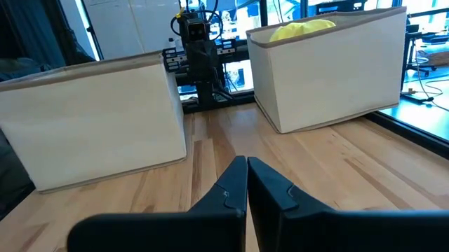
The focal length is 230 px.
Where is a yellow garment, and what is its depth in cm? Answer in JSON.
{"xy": [297, 29], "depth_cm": 50.8}
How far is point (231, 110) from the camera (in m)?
0.737
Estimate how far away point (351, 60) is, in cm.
47.0
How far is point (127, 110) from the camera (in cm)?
42.6
